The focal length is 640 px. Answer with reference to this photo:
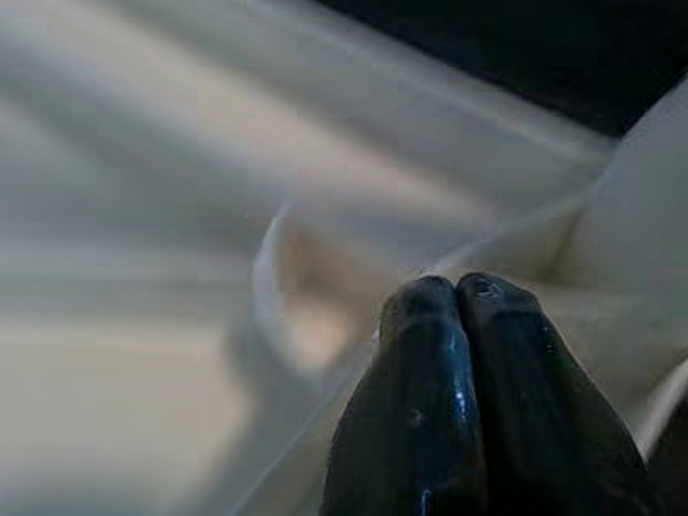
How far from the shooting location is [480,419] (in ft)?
0.212

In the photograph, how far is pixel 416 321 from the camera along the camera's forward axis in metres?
0.074

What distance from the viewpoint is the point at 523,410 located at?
0.209ft

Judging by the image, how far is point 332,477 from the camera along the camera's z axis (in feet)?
0.220

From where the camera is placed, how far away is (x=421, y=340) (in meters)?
0.070

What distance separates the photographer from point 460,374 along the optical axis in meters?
0.066

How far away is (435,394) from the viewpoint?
6.3 centimetres
